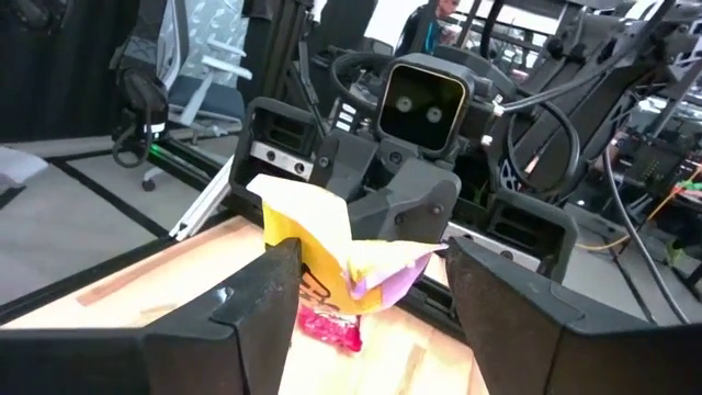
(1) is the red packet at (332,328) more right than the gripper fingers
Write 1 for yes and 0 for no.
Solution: 0
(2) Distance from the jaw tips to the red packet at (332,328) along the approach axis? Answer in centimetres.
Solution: 21.4cm
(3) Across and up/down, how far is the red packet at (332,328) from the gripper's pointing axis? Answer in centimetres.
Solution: left: 2.9cm, down: 21.5cm
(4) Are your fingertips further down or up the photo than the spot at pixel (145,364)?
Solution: up
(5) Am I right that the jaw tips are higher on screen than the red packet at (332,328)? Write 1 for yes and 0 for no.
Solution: 1
